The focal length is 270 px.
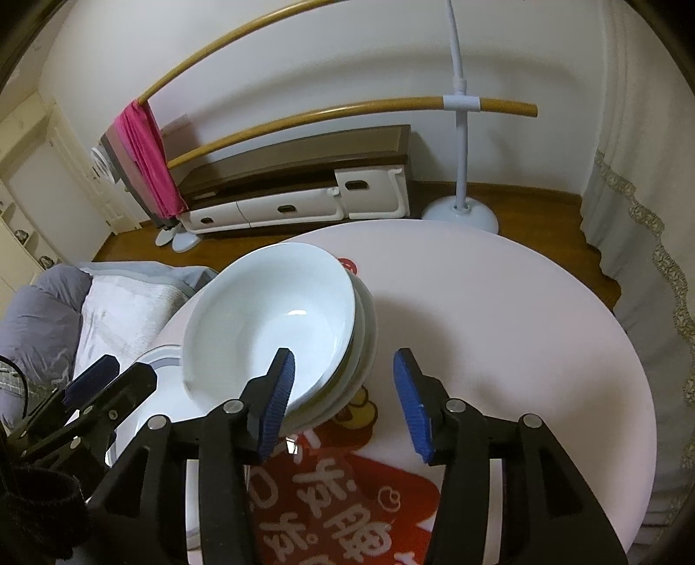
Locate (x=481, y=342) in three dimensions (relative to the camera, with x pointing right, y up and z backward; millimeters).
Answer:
(110, -44, -188)

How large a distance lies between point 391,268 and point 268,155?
125.9cm

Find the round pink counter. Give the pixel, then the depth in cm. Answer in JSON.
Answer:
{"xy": [499, 313], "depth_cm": 19.5}

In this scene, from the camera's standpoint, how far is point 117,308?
69.0 centimetres

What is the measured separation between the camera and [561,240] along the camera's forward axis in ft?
3.12

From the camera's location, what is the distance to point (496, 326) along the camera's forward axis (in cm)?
19.0

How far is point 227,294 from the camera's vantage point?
0.19m

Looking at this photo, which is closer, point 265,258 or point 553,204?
point 265,258

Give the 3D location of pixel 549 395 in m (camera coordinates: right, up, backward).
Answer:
(0.157, -0.083, -0.144)

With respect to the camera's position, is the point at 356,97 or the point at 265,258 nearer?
the point at 265,258

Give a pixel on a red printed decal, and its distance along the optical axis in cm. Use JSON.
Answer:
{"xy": [342, 508], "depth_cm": 14.2}

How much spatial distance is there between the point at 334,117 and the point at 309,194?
406mm

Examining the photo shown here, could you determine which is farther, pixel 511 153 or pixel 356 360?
pixel 511 153

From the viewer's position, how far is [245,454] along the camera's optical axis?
0.06 m

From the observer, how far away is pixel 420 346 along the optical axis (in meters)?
0.20

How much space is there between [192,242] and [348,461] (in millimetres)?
1872

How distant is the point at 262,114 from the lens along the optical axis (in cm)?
114.8

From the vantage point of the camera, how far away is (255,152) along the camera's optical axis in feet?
4.36

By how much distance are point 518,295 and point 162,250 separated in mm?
2321
